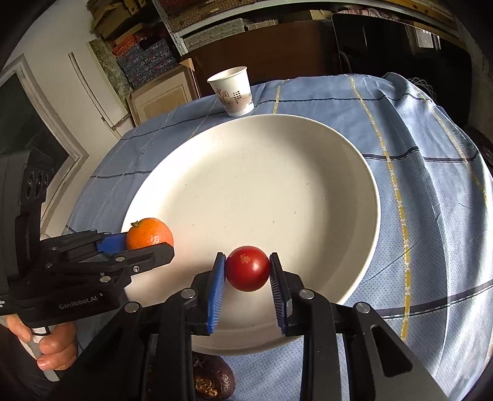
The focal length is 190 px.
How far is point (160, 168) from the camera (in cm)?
22.9
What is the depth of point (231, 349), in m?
0.088
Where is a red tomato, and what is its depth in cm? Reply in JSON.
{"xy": [247, 267], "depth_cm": 10.8}
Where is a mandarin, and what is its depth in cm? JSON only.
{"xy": [149, 233], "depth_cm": 14.7}
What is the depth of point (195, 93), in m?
1.000
